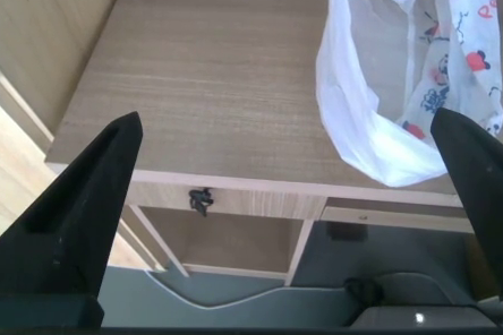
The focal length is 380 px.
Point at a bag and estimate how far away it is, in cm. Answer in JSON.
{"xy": [407, 60], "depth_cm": 46.9}
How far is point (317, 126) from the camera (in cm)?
42.0
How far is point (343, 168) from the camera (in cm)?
39.1
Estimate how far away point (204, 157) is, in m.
0.398
